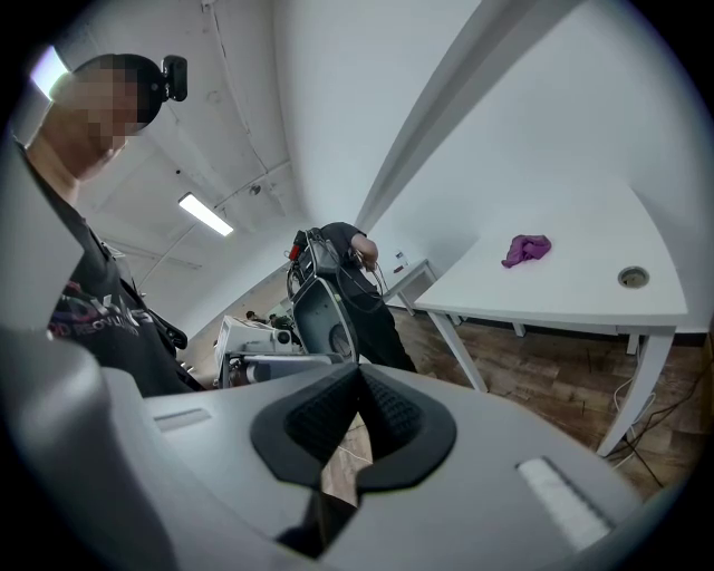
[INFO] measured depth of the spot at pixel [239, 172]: 187.6cm
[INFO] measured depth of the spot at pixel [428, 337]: 163.5cm
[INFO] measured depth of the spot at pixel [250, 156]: 176.4cm
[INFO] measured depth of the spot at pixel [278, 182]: 248.4cm
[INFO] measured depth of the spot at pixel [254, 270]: 345.8cm
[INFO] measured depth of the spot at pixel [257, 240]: 344.5cm
